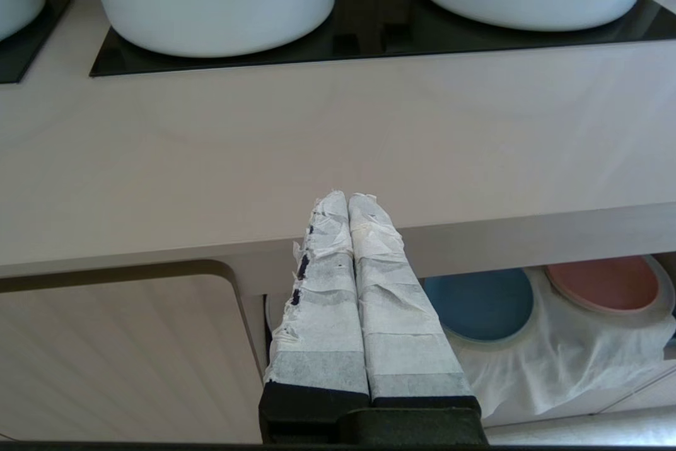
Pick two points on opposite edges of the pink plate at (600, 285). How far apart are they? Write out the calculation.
True size ≈ 19.6 cm
Opposite edges: (559, 290), (658, 280)
Size in the image = sqrt((658 - 559)^2 + (290 - 280)^2) = 100 px
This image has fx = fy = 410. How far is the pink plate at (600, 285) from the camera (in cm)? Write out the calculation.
Distance = focal length * true size / size in the image = 410 * 19.6 / 100 = 80.4 cm
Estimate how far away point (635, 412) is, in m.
1.10
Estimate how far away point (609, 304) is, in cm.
75.6
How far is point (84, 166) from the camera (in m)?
0.41
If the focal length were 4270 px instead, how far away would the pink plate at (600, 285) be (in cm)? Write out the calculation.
Distance = focal length * true size / size in the image = 4270 * 19.6 / 100 = 836.9 cm
